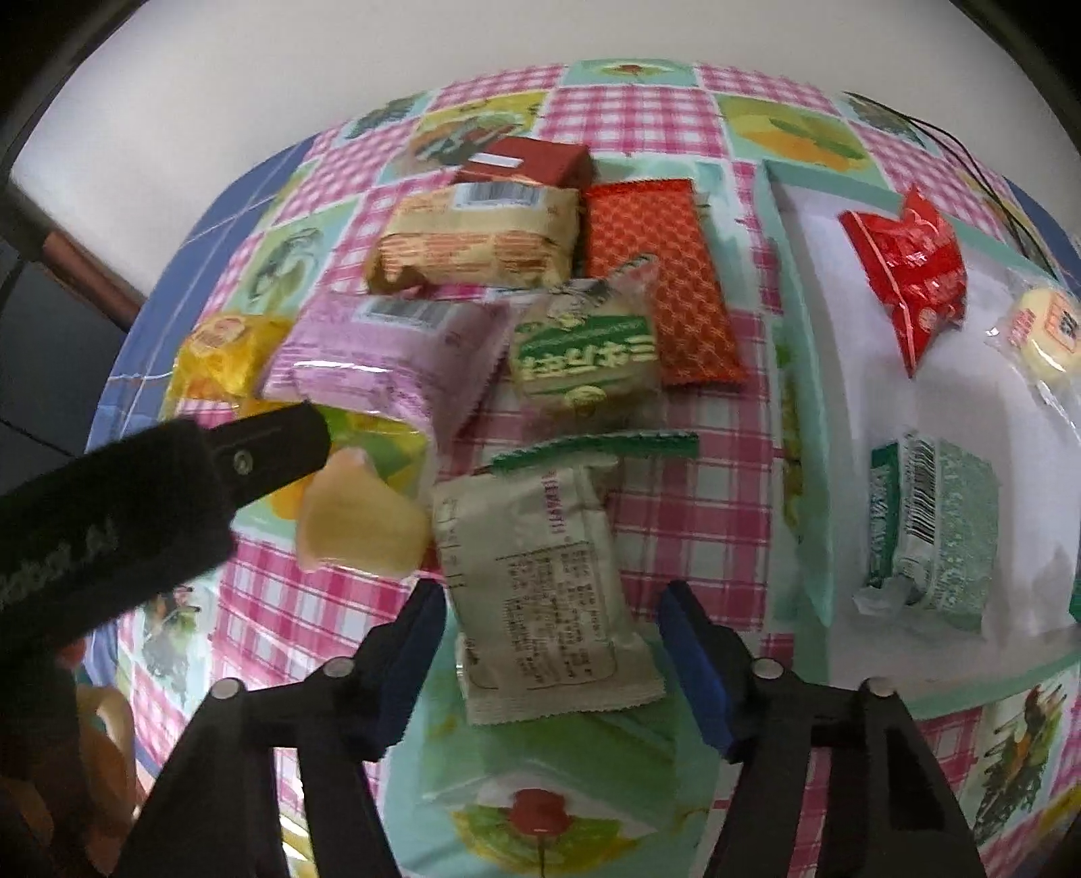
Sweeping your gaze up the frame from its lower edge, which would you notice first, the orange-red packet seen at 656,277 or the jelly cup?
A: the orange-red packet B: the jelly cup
B
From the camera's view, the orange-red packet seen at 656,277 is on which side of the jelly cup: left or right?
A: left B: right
B
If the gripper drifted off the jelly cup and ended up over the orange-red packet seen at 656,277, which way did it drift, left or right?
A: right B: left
A
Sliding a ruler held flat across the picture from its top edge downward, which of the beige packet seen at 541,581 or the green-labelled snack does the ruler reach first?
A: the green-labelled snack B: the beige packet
A
